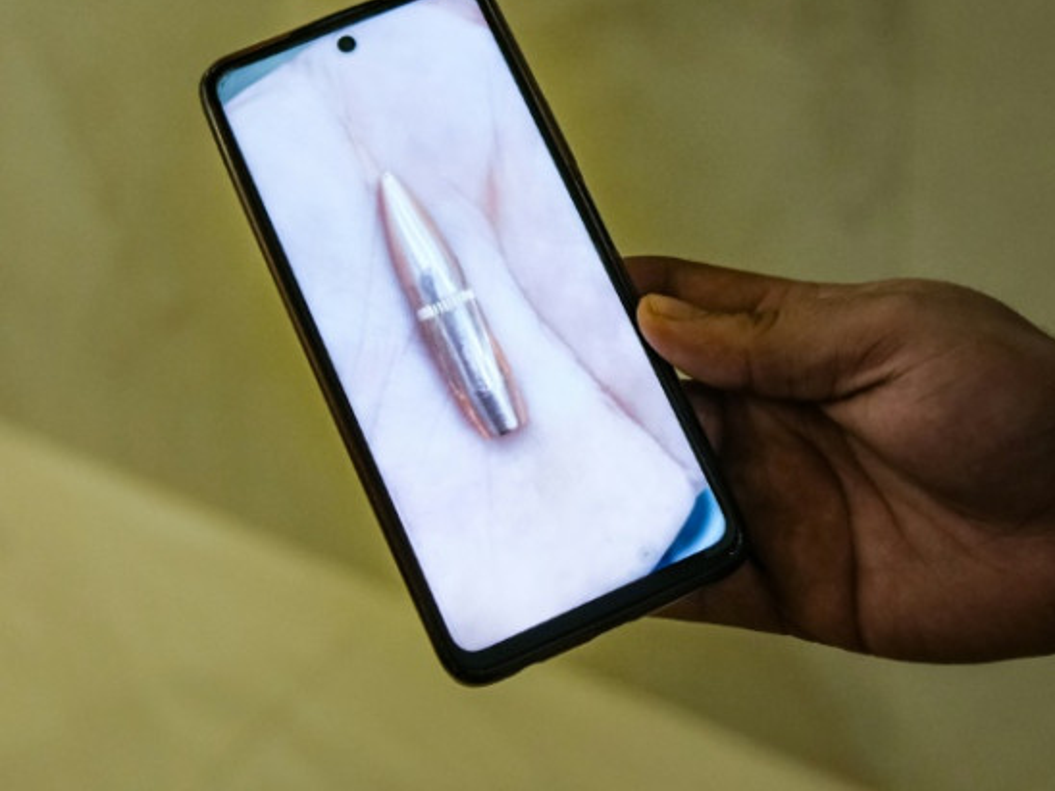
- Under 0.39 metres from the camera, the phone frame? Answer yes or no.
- no
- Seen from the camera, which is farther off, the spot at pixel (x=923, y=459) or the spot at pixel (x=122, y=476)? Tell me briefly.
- The spot at pixel (x=122, y=476), by depth.
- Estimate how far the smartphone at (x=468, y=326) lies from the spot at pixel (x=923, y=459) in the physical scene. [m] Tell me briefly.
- roughly 0.115 metres
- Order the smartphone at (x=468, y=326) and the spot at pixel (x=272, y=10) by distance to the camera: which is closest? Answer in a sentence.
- I'd say the smartphone at (x=468, y=326).
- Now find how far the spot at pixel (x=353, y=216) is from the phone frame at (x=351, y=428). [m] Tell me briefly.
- Just about 0.053 metres.
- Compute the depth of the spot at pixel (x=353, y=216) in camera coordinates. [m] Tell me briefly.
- Around 0.561 metres.
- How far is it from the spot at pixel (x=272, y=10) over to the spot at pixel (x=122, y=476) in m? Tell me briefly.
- Close to 0.151 metres.
